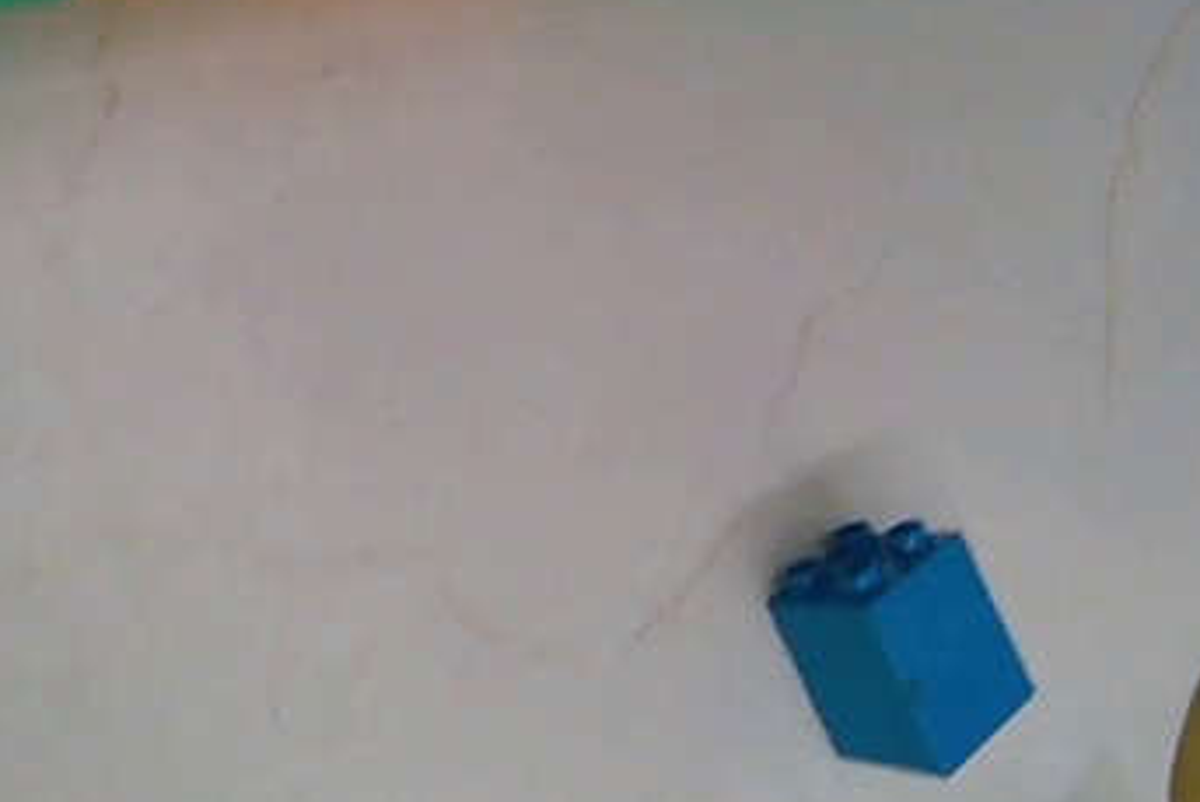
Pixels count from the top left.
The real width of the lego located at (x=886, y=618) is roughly 0.042m.
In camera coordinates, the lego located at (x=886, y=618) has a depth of 0.272m.
